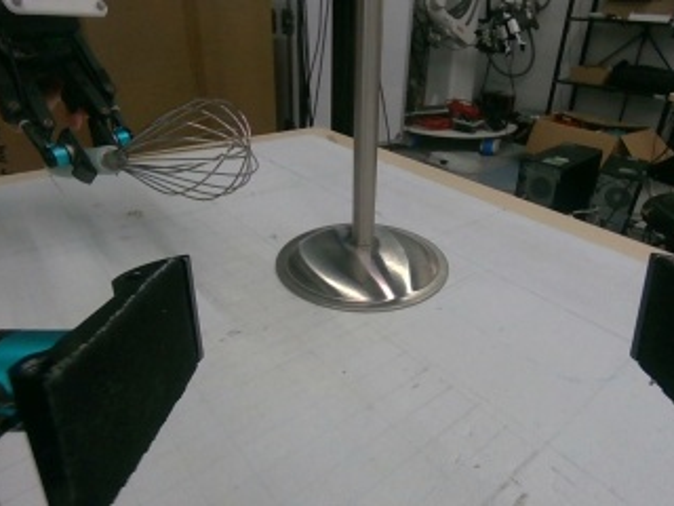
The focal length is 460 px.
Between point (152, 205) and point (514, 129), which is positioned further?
point (514, 129)

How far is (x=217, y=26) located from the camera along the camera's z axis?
1.839 meters

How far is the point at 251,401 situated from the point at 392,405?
0.079 meters

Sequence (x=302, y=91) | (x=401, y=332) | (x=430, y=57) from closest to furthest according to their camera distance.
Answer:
1. (x=401, y=332)
2. (x=302, y=91)
3. (x=430, y=57)

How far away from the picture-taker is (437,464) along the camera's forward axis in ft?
0.718

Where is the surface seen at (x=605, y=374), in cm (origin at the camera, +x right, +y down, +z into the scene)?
(16.6, 7.5, 27.0)

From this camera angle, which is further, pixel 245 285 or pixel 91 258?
pixel 91 258

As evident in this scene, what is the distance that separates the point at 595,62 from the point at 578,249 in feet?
10.263

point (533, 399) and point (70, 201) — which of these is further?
point (70, 201)

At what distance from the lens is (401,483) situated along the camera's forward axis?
0.691 feet

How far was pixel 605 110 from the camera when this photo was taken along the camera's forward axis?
295.3 centimetres

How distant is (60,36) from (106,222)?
0.562 feet

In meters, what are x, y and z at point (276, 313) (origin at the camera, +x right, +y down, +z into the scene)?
(-0.043, 0.043, 0.333)

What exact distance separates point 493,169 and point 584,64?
1.084 meters

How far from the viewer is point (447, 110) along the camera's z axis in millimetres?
2892

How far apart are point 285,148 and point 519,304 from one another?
1.532 feet

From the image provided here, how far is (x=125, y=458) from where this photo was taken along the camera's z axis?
0.069 m

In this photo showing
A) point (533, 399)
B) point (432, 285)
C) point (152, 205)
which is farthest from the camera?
point (152, 205)

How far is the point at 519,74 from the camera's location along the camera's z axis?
10.522 ft

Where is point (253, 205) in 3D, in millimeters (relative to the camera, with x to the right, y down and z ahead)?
(-91, -52, 511)

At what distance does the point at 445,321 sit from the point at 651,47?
3.220 m

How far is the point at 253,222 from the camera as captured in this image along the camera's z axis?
0.470m

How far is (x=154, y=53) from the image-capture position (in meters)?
1.782
